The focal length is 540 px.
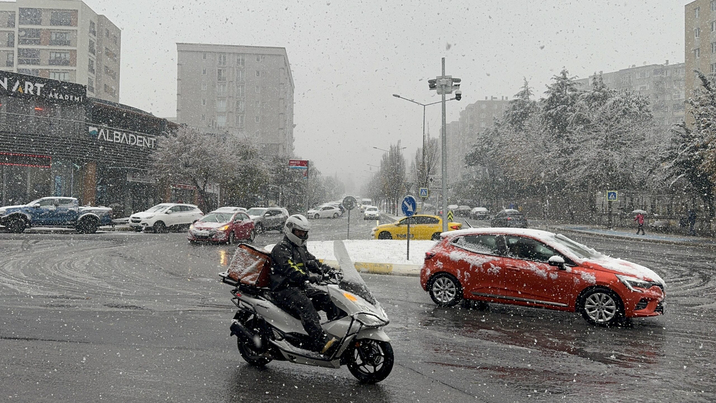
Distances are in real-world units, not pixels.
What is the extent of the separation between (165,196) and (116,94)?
38.1 metres

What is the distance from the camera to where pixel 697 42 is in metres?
66.5

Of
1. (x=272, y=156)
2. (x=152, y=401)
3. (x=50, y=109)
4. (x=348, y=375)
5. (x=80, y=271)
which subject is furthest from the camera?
(x=272, y=156)

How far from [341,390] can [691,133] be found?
111 feet

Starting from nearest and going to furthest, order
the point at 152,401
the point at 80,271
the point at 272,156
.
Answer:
1. the point at 152,401
2. the point at 80,271
3. the point at 272,156

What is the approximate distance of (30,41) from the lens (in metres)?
64.4

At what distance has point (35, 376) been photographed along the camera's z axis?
16.5 feet

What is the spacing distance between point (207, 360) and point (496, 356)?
125 inches

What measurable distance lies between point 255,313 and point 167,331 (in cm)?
228

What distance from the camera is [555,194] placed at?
184 ft

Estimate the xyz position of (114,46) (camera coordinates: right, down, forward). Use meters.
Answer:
(-33.60, -21.35, 74.06)

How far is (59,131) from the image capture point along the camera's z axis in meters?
34.0

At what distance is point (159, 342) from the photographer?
21.0ft

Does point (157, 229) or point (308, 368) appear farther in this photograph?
point (157, 229)

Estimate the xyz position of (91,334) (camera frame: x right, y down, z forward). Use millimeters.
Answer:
(-3333, 1666, 6699)

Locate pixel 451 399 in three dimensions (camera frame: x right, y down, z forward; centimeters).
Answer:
(81, 171, 464)

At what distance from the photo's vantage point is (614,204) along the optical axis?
43.8 m

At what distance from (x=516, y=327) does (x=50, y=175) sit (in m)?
33.7

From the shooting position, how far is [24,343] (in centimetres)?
620

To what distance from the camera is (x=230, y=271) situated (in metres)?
5.46

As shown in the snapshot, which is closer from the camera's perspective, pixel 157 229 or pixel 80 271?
pixel 80 271

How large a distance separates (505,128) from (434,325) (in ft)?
207

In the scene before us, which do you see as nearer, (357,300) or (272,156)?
(357,300)
